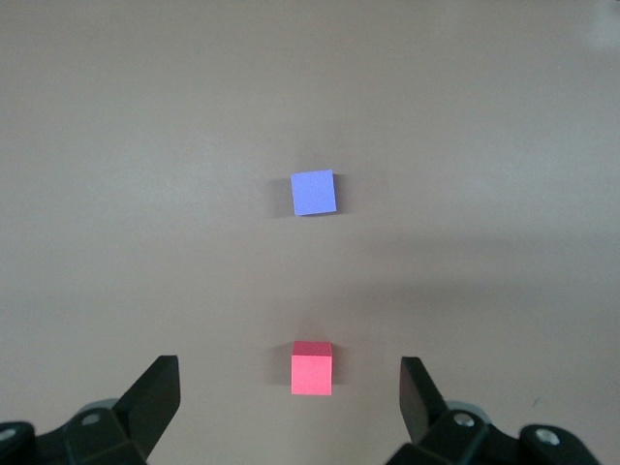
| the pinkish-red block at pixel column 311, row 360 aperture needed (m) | 0.060 |
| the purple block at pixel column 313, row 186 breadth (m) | 0.060 |
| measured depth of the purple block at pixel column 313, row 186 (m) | 0.537 |
